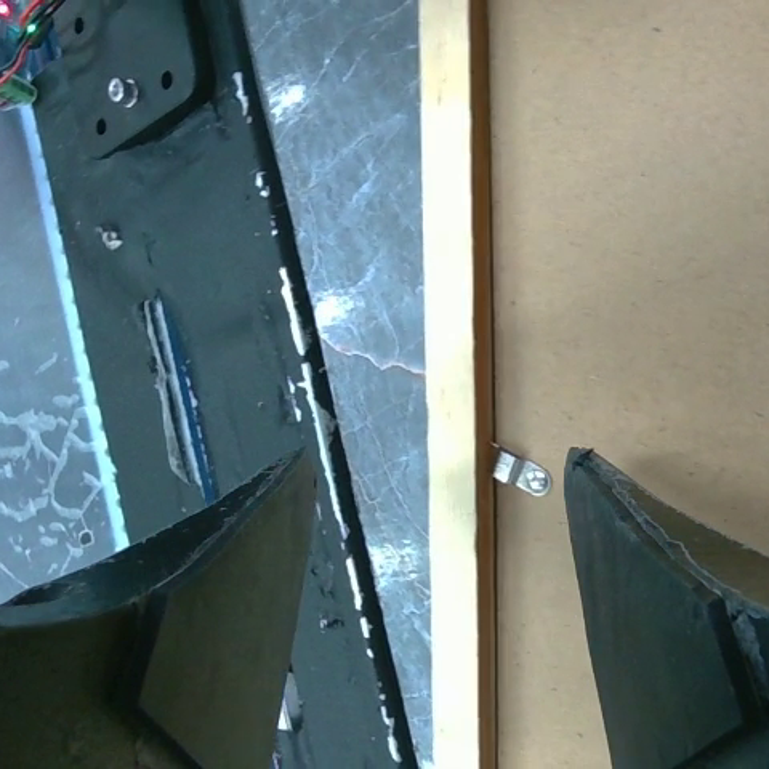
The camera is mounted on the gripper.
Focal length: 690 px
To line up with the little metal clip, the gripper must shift right.
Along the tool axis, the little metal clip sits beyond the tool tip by 0.02 m.
